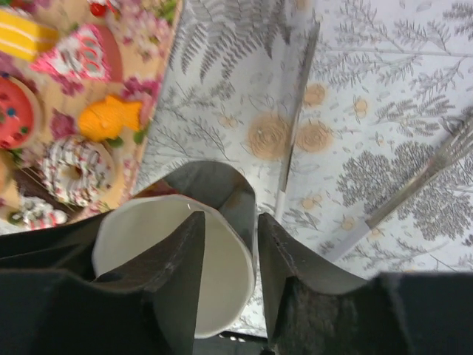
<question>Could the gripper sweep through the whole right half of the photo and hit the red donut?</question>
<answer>no</answer>
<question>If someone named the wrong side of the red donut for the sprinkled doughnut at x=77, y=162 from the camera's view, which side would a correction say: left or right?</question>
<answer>right</answer>
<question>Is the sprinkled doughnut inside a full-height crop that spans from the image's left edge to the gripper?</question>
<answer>yes</answer>
